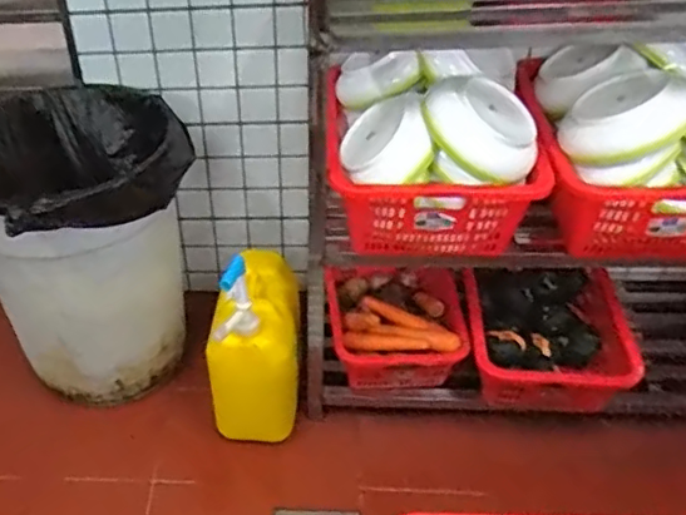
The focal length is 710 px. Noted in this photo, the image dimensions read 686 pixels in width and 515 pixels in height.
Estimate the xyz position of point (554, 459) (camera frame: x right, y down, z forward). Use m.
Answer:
(0.481, 0.471, 1.715)

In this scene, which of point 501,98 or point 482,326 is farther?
point 482,326

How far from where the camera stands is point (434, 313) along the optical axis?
179.5 centimetres

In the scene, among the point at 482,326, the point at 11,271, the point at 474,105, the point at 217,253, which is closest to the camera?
the point at 474,105

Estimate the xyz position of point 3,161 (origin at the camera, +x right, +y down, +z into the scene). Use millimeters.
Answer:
(-728, -208, 1452)

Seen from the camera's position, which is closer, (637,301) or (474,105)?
(474,105)

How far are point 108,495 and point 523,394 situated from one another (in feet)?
3.32

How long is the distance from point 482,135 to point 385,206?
0.669ft

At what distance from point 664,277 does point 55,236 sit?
1.55 metres

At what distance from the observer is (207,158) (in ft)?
5.94

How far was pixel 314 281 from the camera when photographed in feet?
5.69

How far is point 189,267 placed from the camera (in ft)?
6.68

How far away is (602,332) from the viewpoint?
1.75 metres

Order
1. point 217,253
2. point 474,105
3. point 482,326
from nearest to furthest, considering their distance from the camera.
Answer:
1. point 474,105
2. point 482,326
3. point 217,253

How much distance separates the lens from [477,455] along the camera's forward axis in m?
1.72

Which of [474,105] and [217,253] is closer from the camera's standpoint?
[474,105]

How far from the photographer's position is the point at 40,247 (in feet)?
4.72

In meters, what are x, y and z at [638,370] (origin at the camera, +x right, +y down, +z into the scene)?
(0.631, 0.250, 1.648)

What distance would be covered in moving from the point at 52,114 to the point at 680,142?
123.2 cm

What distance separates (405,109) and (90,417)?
3.643ft

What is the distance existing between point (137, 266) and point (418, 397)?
2.469ft

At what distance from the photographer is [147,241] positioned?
152.4 cm

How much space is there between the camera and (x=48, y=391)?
1785 millimetres
